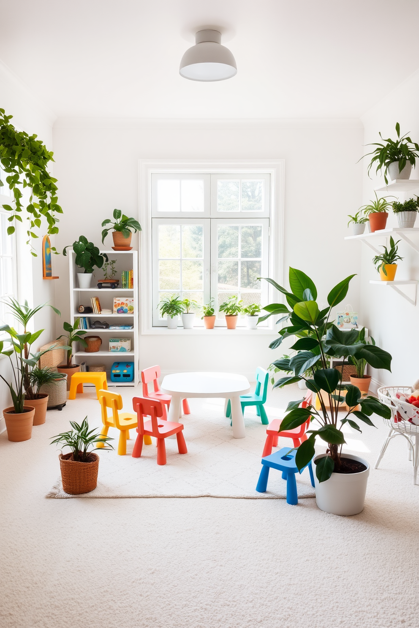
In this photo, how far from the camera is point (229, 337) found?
5637mm

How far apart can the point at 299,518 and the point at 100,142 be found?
4453mm

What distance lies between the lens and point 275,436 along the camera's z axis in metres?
3.45

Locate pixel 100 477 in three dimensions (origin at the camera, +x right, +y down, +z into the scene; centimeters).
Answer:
(-70, 105, 312)

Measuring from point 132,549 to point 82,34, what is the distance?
324 centimetres

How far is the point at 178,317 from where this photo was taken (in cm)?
584

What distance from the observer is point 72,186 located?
545 cm

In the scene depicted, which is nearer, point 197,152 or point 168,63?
point 168,63

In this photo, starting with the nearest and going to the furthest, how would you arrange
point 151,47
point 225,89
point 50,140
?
point 151,47
point 225,89
point 50,140

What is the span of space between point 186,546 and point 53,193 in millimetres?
2433

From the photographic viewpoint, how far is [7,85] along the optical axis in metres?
4.03

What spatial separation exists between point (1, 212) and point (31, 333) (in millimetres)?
1192

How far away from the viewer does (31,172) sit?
3.23 m

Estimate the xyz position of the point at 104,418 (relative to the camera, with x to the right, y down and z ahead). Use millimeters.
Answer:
(-769, 762, 3555)

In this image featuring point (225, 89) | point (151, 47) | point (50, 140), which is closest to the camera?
point (151, 47)

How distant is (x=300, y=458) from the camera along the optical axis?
2.45 m

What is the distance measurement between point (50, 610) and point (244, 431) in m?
2.19

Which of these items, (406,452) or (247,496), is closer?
(247,496)

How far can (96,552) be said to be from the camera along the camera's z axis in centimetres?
232

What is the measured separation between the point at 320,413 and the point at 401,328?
1.07 m

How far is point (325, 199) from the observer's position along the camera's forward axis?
18.0ft

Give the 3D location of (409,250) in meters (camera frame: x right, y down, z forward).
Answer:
(1.73, -0.55, 4.21)
